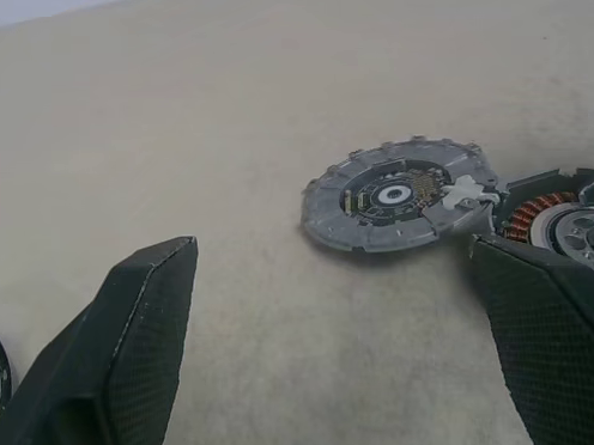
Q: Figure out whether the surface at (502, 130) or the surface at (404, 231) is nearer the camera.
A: Checking the surface at (404, 231) against the surface at (502, 130), the one with less depth is the surface at (404, 231).
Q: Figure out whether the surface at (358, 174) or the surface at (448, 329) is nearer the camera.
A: Checking the surface at (448, 329) against the surface at (358, 174), the one with less depth is the surface at (448, 329).
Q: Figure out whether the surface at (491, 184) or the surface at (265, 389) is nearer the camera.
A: Checking the surface at (265, 389) against the surface at (491, 184), the one with less depth is the surface at (265, 389).
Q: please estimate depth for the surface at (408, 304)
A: By my estimate, the surface at (408, 304) is 0.197 metres from the camera.
